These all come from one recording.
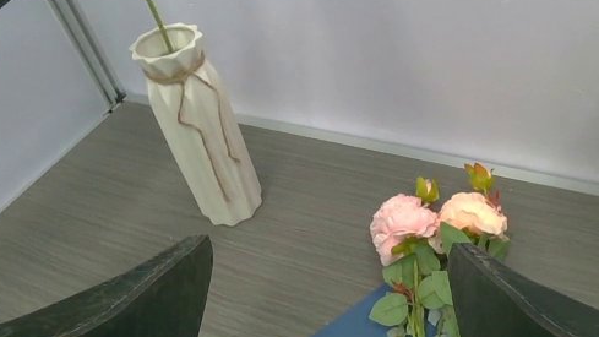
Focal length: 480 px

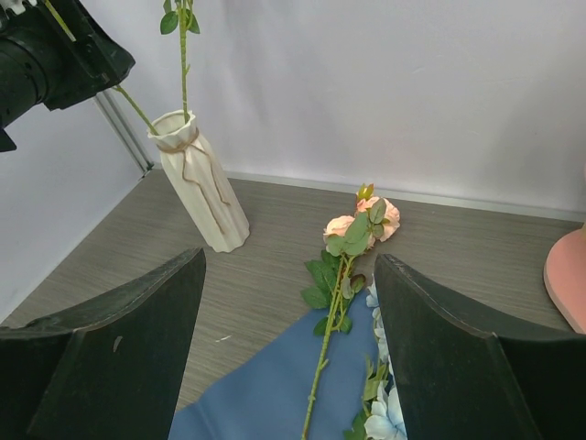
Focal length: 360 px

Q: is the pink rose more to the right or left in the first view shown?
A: right
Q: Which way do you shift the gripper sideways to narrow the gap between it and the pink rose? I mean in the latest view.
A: right
